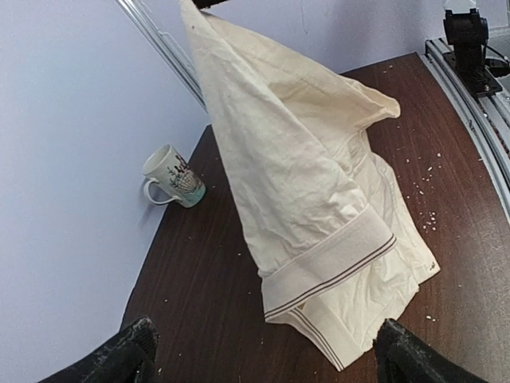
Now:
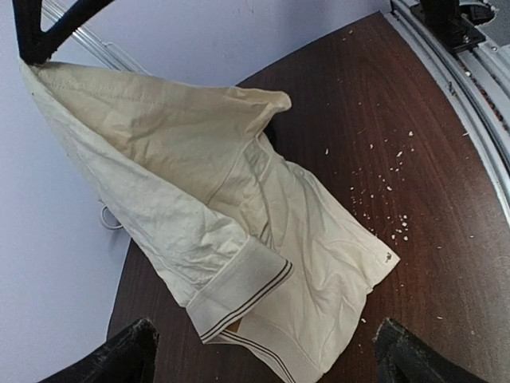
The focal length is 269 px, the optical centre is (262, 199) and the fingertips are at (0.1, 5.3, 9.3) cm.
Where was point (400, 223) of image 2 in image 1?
[429, 217]
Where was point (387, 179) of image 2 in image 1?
[420, 186]
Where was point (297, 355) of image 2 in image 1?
[342, 335]
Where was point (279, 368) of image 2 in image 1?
[322, 345]
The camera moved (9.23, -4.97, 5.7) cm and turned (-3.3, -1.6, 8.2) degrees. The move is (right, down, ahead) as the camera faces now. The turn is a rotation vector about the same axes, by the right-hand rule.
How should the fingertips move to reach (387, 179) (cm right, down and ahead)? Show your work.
Match in image 1: (420, 186)
Lens distortion: too large to triangulate
Depth ≈ 28.0 cm
Right of the camera ≈ 14.1 cm
Down from the camera ≈ -2.3 cm
Offset = (right, down, depth) - fingertips = (14.1, -2.3, 28.0) - (0.1, 5.3, 9.3) = (14.0, -7.6, 18.7) cm
Is that point where the fingertips would close? no
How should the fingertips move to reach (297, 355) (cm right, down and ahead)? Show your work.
Match in image 1: (342, 335)
Lens distortion: too large to triangulate
Depth ≈ 23.2 cm
Right of the camera ≈ 3.4 cm
Down from the camera ≈ 15.3 cm
Offset = (right, down, depth) - fingertips = (3.4, 15.3, 23.2) - (0.1, 5.3, 9.3) = (3.3, 10.0, 13.9) cm
Is that point where the fingertips would close? no
